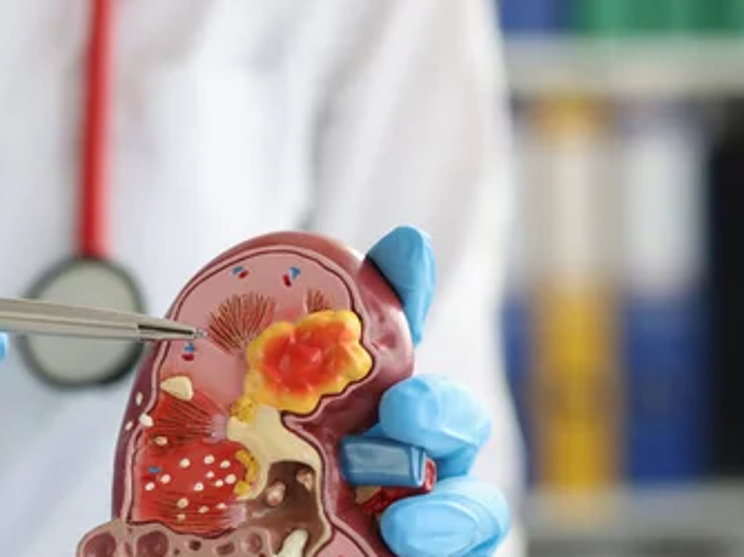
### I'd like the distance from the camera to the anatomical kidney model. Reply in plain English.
24.6 inches from the camera.

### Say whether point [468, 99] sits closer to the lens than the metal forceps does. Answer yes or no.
No.

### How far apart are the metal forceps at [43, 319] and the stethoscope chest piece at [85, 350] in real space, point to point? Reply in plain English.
Just about 1.4 inches.

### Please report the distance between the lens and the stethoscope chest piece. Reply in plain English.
I'd say 26.0 inches.

